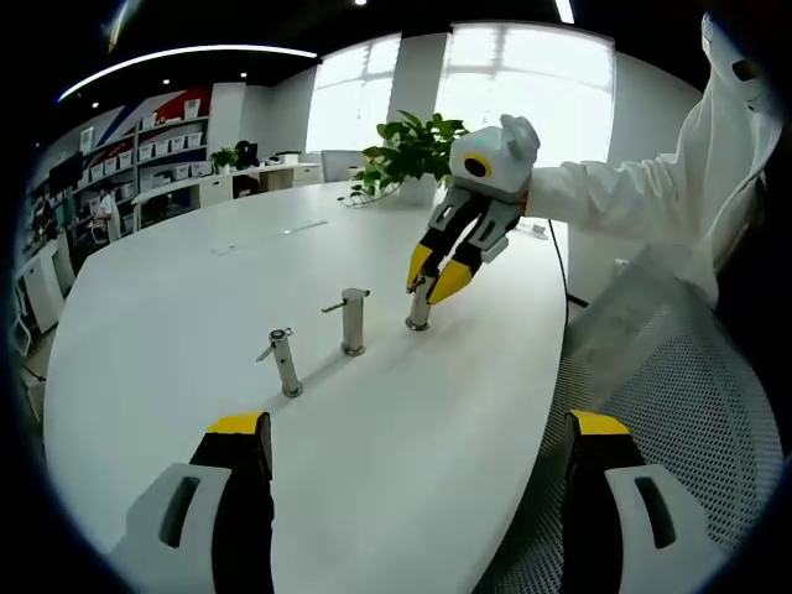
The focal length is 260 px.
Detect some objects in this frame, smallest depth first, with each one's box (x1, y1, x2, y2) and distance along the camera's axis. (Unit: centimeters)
1. green potted plant: [350, 110, 468, 205]; 79.6 cm
2. gray office chair: [321, 150, 365, 183]; 152.9 cm
3. white desk: [131, 163, 321, 231]; 186.3 cm
4. green potted plant: [210, 147, 238, 174]; 212.3 cm

